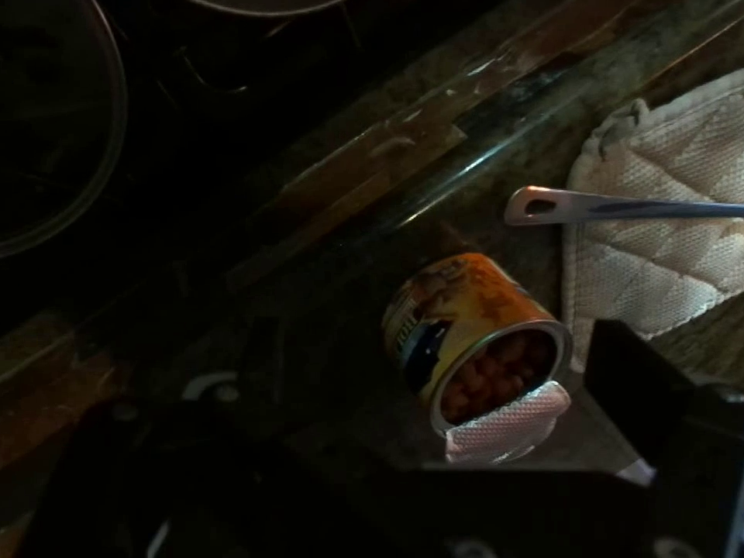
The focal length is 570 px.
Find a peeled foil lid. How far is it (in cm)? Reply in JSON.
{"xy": [498, 436], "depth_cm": 31.5}
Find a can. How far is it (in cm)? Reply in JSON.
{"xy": [461, 308], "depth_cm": 28.2}
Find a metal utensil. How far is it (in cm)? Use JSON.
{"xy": [540, 206], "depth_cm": 30.3}
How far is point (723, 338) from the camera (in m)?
0.513
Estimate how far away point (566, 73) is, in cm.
29.9
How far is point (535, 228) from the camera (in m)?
0.329
